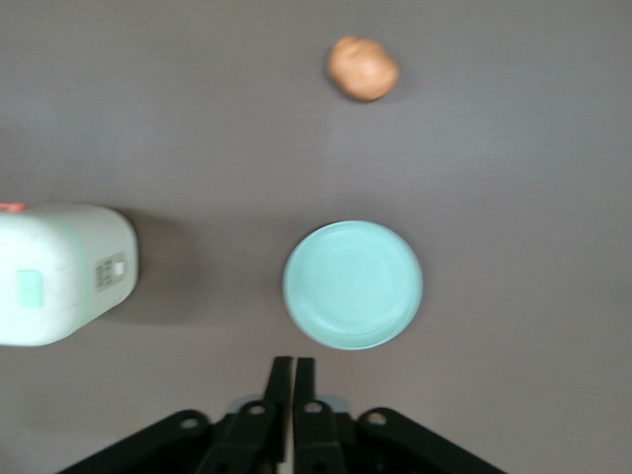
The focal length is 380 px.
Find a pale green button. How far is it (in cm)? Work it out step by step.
Position in the image: (30, 278)
Endpoints: (18, 288), (42, 288)
Apparent span = 42 - 18 = 24 px
Actual span ≈ 2.8 cm
Depth = focal length · actual span / apparent span = 380 · 2.8 / 24 = 44.3 cm
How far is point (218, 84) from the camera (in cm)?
55.7
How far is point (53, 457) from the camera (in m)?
0.69
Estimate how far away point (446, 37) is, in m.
0.52
